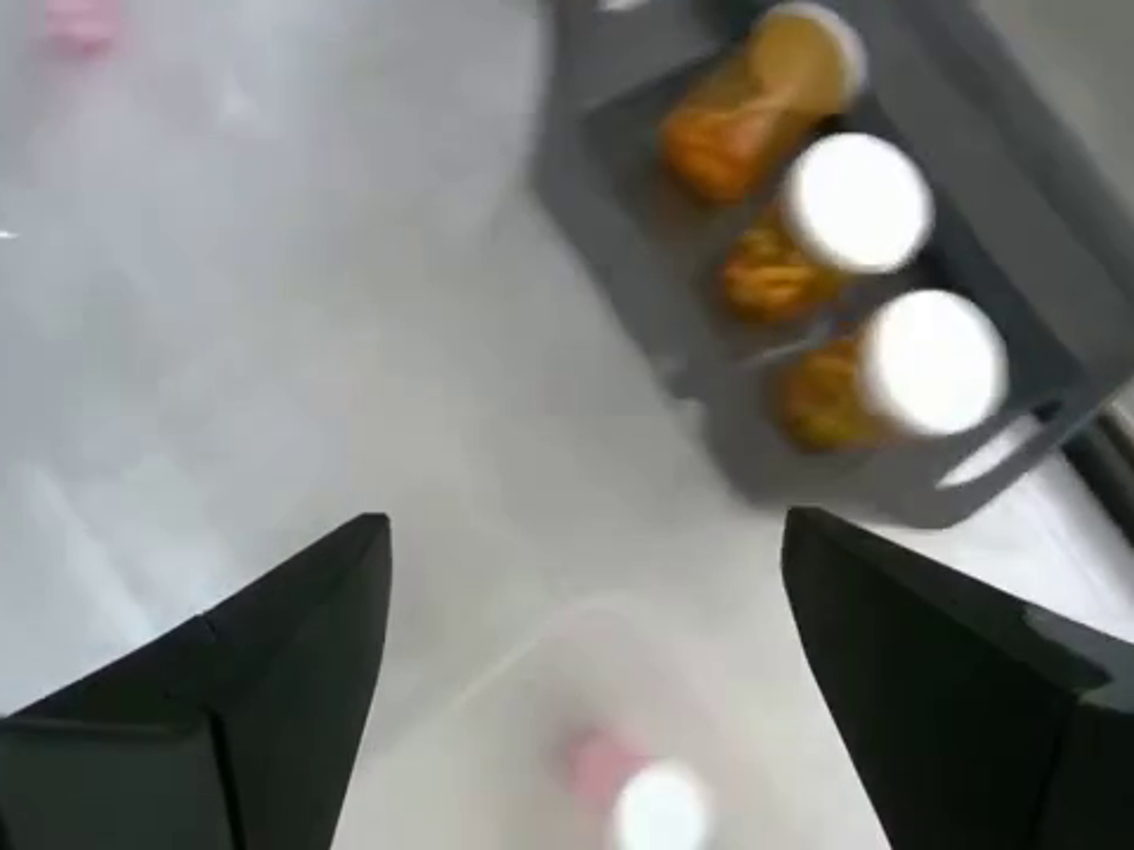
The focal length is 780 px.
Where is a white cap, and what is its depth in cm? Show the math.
Location: (858, 204)
Opposite edges: (804, 152), (911, 259)
Apparent size = √((911 − 804)² + (259 − 152)²) = 151 px
Actual size ≈ 4.7 cm
Depth = focal length × actual size ÷ apparent size = 780 × 4.7 ÷ 151 = 24.3 cm
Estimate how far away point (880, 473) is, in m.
0.288
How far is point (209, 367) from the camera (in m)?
0.262
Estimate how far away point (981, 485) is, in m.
0.219
